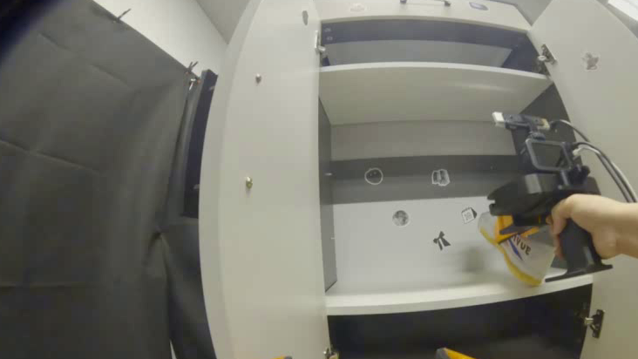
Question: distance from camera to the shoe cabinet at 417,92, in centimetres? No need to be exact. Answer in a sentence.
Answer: Seen from the camera, the shoe cabinet at 417,92 lies at a depth of 64 cm.

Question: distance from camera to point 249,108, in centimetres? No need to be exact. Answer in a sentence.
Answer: Seen from the camera, point 249,108 lies at a depth of 24 cm.

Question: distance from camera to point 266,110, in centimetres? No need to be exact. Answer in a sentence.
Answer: Seen from the camera, point 266,110 lies at a depth of 27 cm.

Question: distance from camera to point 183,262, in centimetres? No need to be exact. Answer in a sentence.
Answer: Seen from the camera, point 183,262 lies at a depth of 77 cm.

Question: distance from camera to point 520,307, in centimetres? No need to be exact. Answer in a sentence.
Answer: Seen from the camera, point 520,307 lies at a depth of 55 cm.

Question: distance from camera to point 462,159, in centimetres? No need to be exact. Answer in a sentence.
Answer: Seen from the camera, point 462,159 lies at a depth of 73 cm.

